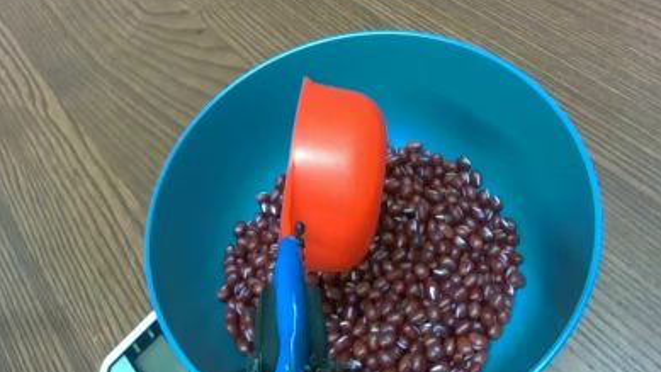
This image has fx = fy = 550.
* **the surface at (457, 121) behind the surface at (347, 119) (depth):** 9 cm
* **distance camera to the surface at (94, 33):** 44 cm
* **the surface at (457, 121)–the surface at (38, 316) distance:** 27 cm
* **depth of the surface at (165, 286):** 21 cm
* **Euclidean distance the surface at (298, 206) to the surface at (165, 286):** 8 cm
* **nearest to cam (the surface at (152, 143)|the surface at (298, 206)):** The surface at (298, 206)
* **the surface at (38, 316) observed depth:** 32 cm
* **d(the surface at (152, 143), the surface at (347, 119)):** 24 cm
